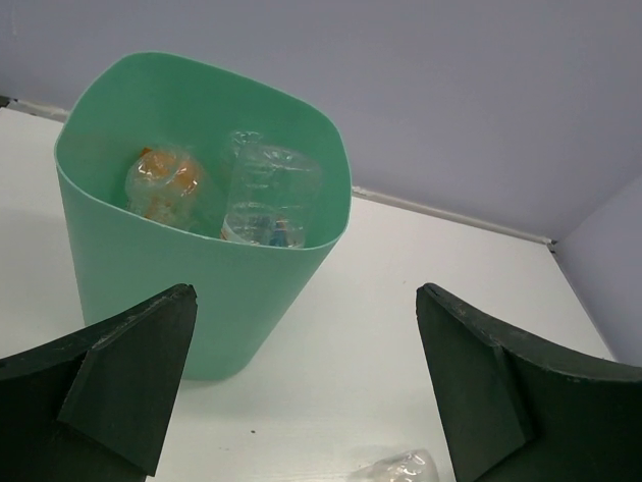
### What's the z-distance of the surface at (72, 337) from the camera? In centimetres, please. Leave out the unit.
9.3

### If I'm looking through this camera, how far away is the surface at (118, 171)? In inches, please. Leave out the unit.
14.4

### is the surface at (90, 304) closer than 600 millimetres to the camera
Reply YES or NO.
YES

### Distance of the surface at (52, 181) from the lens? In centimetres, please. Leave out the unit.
53.6

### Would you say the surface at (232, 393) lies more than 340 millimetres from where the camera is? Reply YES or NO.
YES

